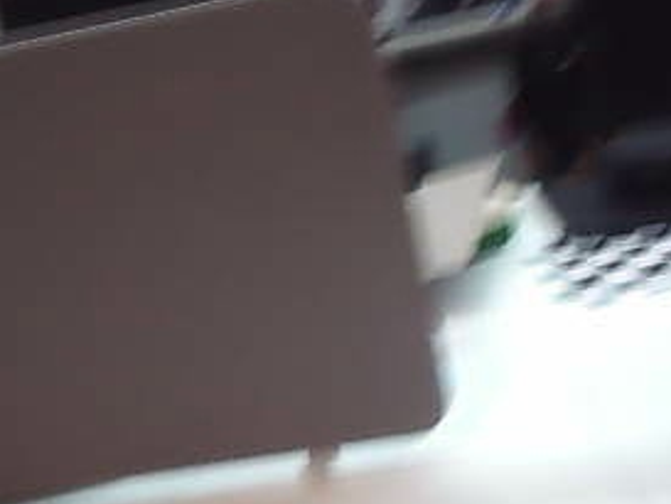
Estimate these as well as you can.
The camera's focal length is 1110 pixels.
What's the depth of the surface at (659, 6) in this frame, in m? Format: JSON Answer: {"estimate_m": 2.622}
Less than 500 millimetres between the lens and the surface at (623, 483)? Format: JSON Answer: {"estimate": false}
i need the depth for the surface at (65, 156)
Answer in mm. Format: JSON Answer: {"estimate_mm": 708}
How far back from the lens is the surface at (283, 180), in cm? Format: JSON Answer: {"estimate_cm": 71.3}
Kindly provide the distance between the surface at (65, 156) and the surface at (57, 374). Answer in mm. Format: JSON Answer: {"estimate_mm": 155}
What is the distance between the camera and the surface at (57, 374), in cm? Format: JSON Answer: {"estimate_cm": 76.0}
